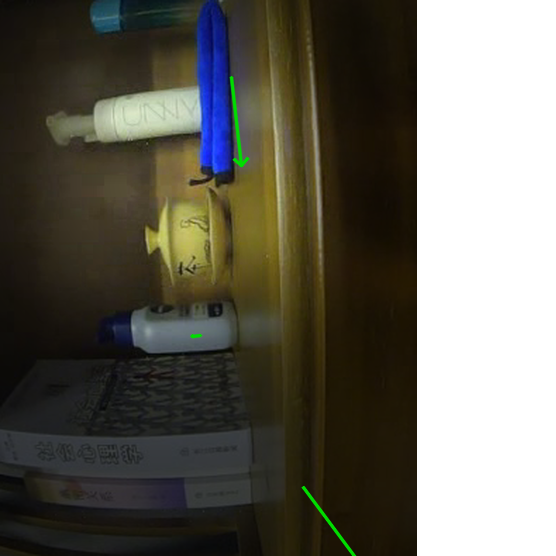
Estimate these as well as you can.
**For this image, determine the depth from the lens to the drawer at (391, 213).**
0.138 m

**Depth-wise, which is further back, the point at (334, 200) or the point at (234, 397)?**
The point at (234, 397)

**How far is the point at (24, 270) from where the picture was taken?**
0.509 m

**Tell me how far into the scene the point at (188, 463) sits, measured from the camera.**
0.334 m

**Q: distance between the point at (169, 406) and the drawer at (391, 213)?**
0.289 m

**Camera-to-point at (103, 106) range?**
0.403 m

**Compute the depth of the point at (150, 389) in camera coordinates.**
0.409 m

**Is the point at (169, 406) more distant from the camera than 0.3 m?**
Yes

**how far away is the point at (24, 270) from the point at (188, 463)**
0.324 m

